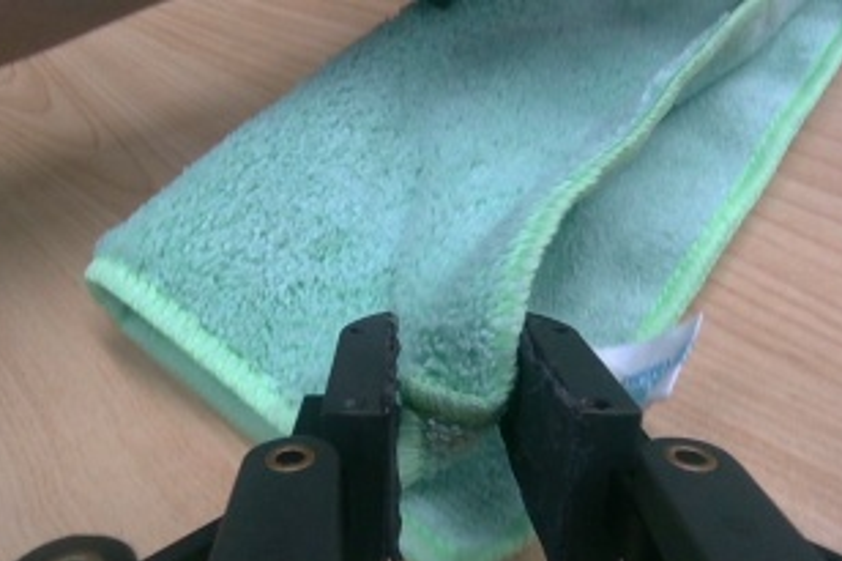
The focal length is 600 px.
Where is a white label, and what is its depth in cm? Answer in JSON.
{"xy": [660, 359], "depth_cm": 11.8}
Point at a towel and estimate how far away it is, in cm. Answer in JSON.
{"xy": [400, 206], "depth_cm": 15.9}
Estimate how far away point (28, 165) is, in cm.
20.6
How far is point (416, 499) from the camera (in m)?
0.10
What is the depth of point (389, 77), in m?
0.19
